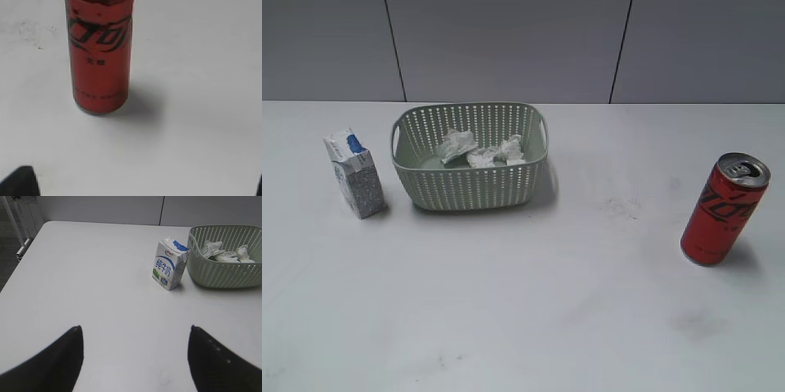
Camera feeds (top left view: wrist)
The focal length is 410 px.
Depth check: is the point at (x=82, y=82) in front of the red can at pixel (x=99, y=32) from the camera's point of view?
nope
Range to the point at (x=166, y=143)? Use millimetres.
Looks like 381 mm.
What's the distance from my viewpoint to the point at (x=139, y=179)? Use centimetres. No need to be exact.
35 cm, roughly.
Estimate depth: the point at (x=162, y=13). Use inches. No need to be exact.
20 in or so.
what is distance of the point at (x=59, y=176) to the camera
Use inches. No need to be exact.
The camera is 14 in from the point at (x=59, y=176).
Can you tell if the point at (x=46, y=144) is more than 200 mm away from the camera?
yep
